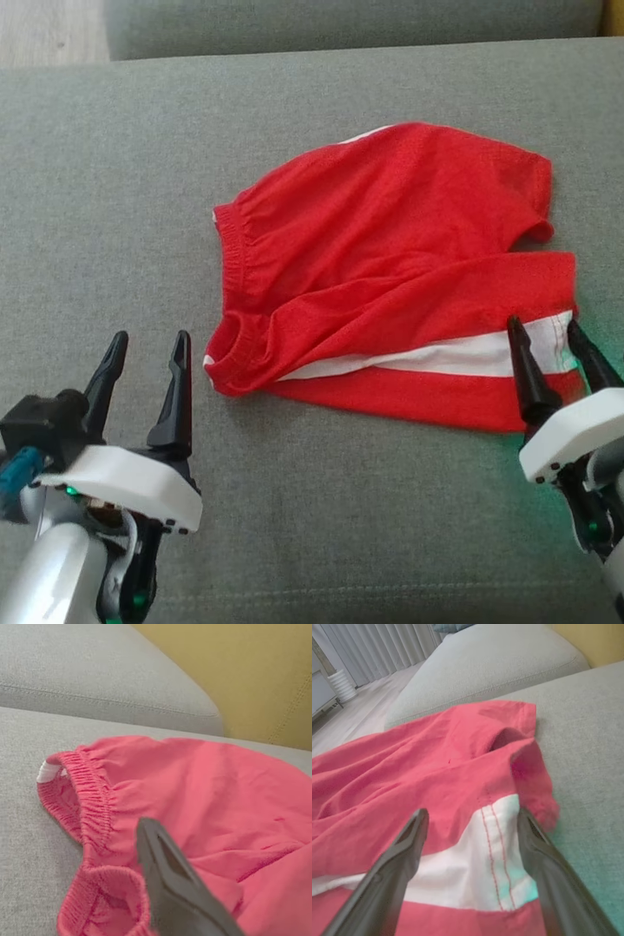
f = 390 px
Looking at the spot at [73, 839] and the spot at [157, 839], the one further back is the spot at [73, 839].
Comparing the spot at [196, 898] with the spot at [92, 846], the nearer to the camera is the spot at [196, 898].
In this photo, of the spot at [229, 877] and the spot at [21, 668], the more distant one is the spot at [21, 668].
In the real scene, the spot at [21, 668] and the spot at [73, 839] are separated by 414 millimetres, point to point.
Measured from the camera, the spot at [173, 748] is 335 millimetres away.
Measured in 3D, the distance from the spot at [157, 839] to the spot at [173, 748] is 241 millimetres.
